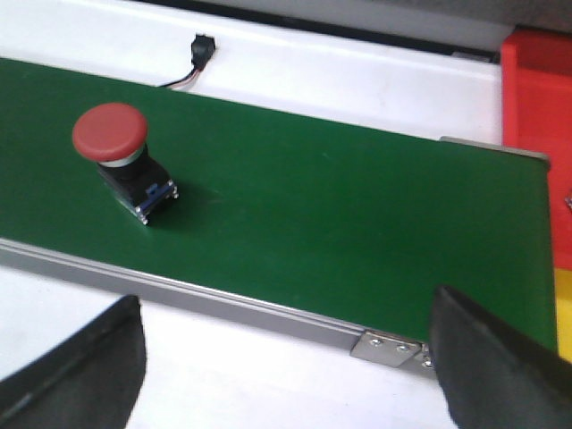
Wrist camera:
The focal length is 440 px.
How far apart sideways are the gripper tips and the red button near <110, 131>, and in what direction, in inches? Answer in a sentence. The left/right gap between the gripper fingers and the red button near <110, 131> measures 3.6 in left.
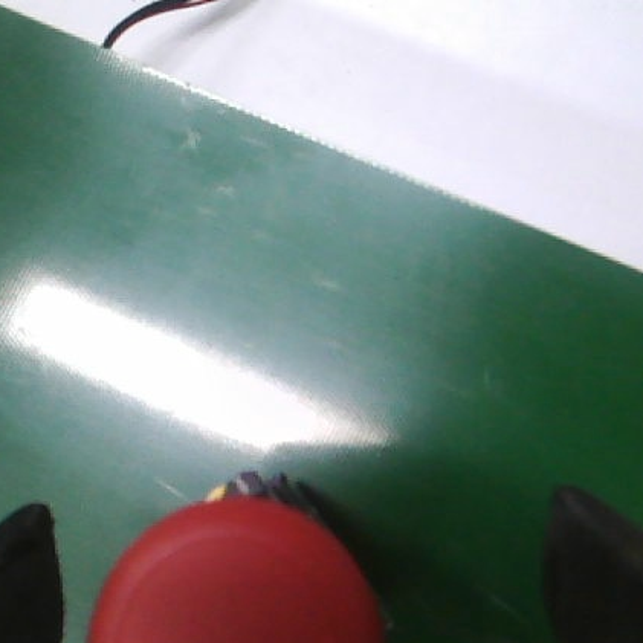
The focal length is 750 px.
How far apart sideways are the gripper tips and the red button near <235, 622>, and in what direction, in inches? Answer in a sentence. The left/right gap between the gripper fingers and the red button near <235, 622> measures 0.4 in left.
